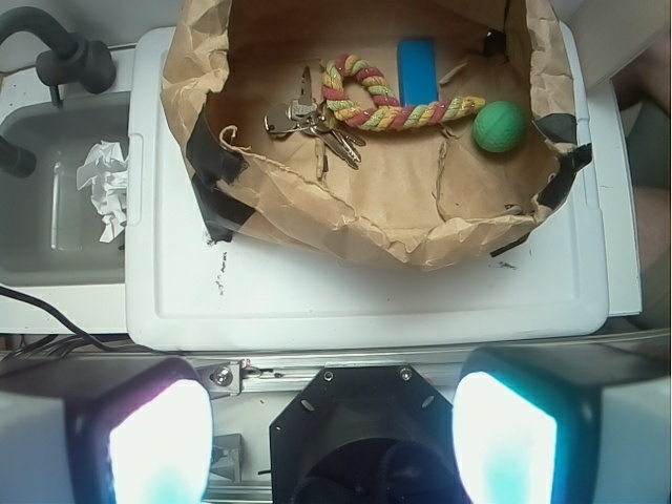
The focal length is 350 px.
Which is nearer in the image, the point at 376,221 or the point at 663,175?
the point at 376,221

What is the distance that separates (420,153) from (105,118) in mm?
297

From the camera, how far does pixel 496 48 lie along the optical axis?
0.932 feet

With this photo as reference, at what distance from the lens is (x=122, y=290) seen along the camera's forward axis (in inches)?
11.86

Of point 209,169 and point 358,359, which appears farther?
point 358,359

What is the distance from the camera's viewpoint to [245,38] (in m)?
0.283

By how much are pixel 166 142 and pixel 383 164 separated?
19.5cm

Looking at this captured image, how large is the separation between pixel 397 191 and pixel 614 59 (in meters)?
0.210

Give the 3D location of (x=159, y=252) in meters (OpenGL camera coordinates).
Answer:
(-0.139, 0.004, -0.298)

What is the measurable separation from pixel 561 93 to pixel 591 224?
0.508 feet

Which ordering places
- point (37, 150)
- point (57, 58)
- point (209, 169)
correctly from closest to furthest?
point (209, 169) < point (57, 58) < point (37, 150)

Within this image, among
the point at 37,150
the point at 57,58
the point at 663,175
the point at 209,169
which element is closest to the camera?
the point at 209,169

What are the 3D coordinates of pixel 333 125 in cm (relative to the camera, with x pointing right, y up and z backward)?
(1.2, 11.3, -29.7)

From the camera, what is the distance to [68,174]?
1.093 feet

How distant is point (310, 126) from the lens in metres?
0.294

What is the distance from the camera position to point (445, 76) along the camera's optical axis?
28.8 centimetres

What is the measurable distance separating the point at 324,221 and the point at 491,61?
244 mm

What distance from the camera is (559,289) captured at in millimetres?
284

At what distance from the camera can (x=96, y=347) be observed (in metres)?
0.300

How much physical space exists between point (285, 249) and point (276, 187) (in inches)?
4.83

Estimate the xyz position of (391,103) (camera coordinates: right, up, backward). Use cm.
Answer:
(6.1, 13.0, -29.1)

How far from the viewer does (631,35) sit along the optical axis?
0.231 m

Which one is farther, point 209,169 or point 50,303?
point 50,303
